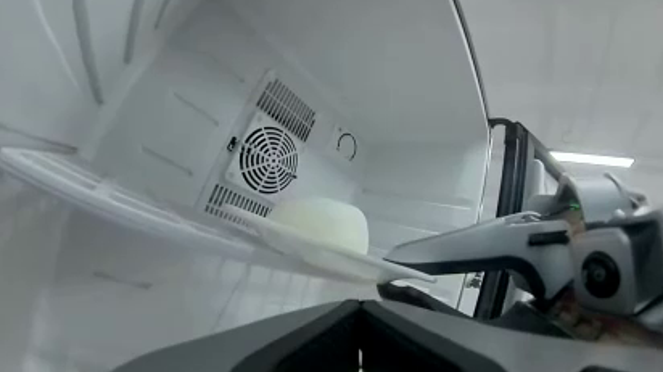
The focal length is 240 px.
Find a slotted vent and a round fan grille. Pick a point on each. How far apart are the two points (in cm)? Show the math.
Slotted vent: pixel (277, 100), depth: about 29.1 cm
Round fan grille: pixel (267, 152), depth: about 28.4 cm
Gap in the image plane: about 6.7 cm
Depth gap = 29.1 - 28.4 = 0.7 cm
Straight-line distance = sqrt(gap in the image plane^2 + depth gap^2) = sqrt(6.7^2 + 0.7^2) = 6.7 cm
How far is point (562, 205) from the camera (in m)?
0.127
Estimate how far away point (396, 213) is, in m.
0.357
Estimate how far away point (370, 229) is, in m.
0.369
